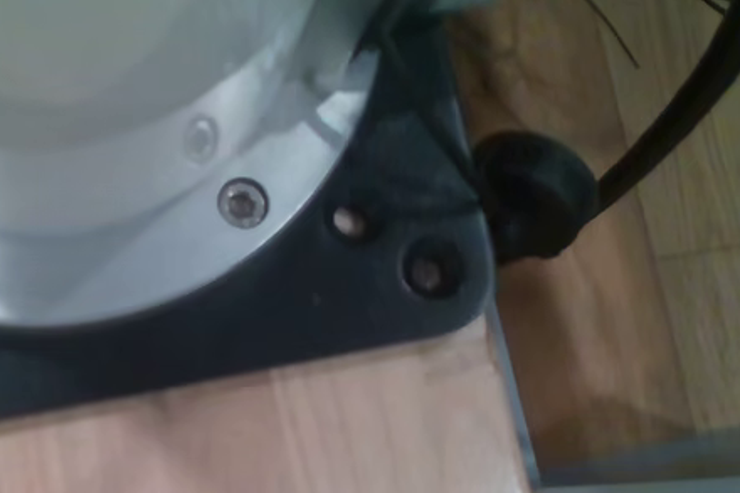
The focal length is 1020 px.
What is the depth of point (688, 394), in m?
1.05
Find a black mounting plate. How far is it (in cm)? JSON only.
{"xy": [360, 293], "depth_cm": 18.8}
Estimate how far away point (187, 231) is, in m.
0.15
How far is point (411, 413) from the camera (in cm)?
19.1
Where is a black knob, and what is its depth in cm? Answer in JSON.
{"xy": [532, 192], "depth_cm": 18.9}
